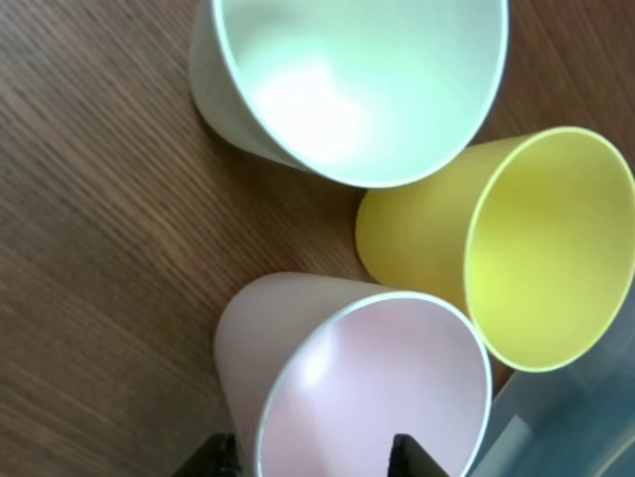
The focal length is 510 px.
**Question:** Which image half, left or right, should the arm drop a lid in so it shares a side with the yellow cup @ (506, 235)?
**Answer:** Right.

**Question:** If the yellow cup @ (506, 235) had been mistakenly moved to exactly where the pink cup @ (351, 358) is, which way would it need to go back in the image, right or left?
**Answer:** Right.

